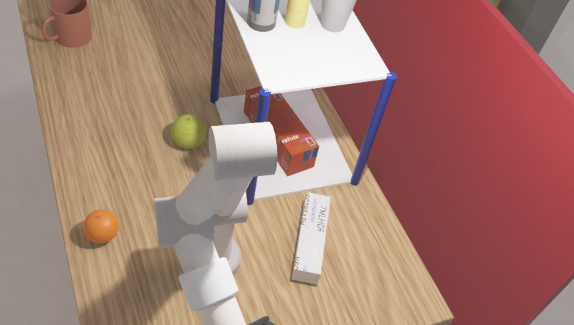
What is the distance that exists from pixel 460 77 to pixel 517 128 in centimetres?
20.5

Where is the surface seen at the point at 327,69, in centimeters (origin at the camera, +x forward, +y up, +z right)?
(112.5, 16.6, 7.3)

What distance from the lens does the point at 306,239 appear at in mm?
1215

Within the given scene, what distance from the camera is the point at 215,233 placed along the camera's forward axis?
1076mm

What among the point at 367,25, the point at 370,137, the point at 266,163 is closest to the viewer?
the point at 266,163

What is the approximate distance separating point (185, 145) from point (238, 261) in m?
0.303

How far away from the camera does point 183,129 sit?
1.322m

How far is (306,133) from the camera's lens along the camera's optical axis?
52.87 inches

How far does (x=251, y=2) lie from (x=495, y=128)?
1.961 ft

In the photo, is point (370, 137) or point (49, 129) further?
point (49, 129)

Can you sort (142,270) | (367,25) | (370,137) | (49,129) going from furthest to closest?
1. (367,25)
2. (49,129)
3. (370,137)
4. (142,270)

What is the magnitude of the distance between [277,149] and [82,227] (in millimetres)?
426

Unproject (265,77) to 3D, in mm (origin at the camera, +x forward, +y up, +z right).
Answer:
(1089, 147, -37)

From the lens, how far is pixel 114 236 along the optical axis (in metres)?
1.179

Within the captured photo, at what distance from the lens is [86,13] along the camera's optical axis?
1.488 m

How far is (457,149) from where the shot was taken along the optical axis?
1.501 m

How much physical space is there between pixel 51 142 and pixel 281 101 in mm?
500

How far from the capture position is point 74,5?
1535mm

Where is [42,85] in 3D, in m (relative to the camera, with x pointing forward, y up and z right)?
(1.434, 0.175, -0.555)

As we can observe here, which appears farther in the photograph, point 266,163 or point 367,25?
point 367,25

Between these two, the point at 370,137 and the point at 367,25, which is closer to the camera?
the point at 370,137

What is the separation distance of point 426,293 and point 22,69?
6.008ft

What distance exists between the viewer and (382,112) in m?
1.196
